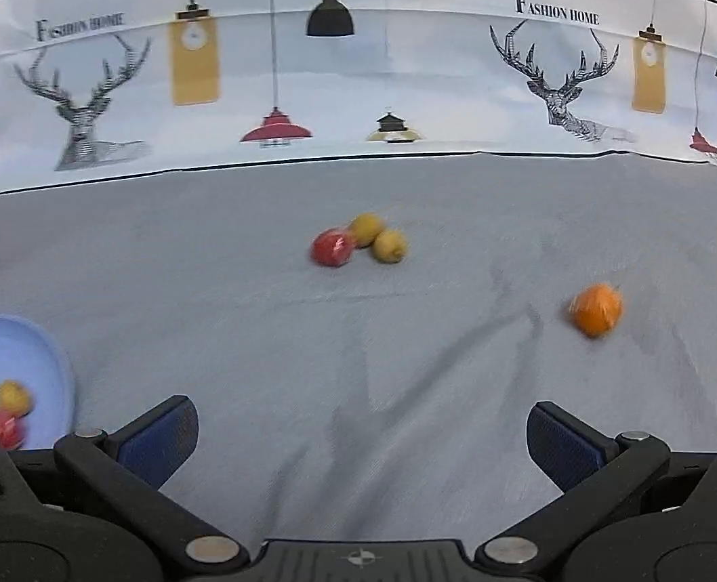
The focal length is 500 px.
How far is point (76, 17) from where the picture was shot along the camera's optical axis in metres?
0.499

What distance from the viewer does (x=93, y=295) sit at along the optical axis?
14.82 inches

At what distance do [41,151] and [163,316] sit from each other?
0.372m

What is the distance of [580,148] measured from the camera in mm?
554

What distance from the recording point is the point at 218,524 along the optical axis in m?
0.252

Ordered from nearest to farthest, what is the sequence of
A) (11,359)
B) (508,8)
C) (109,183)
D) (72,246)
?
1. (11,359)
2. (72,246)
3. (109,183)
4. (508,8)

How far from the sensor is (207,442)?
290 millimetres

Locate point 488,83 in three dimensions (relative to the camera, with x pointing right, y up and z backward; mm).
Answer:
(166, 263, -593)

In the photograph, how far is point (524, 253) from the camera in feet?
1.388

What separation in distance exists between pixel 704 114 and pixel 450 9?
1.405 ft

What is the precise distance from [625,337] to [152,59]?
23.24 inches

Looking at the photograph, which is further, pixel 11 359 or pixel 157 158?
pixel 157 158

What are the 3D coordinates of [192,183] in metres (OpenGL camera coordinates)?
(-0.171, 0.110, -0.495)

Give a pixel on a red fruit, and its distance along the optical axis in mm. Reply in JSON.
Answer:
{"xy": [332, 247], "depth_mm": 402}

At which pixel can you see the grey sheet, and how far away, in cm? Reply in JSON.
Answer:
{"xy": [369, 359], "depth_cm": 34.1}

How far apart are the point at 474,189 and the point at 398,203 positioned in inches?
3.27

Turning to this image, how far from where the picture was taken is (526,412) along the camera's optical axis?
12.09 inches

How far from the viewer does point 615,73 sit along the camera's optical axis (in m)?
0.584

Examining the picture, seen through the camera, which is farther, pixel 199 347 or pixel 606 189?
pixel 606 189
